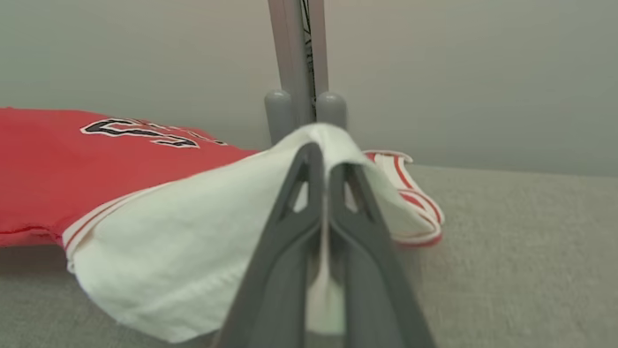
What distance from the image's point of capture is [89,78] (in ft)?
2.045

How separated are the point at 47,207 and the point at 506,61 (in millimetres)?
451

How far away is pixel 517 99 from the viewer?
49.5 cm

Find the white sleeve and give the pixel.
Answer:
(183, 261)

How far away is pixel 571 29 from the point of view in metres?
0.424

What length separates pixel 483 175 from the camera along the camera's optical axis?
28.7 centimetres

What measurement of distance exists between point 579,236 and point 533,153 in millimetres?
345

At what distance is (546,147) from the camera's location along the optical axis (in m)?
0.532

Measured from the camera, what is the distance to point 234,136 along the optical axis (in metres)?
0.641

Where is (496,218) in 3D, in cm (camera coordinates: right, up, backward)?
(10.8, -2.5, -24.7)

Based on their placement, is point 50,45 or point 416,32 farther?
point 50,45

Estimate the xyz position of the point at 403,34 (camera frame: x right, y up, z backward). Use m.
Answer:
(0.107, 0.158, -0.473)

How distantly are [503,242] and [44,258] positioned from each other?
24.5 cm

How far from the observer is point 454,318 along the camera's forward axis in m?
0.200

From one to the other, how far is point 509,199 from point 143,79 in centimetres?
51.3

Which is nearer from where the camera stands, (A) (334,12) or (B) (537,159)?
(A) (334,12)

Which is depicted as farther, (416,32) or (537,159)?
(537,159)

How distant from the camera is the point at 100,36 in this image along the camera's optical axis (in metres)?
0.569
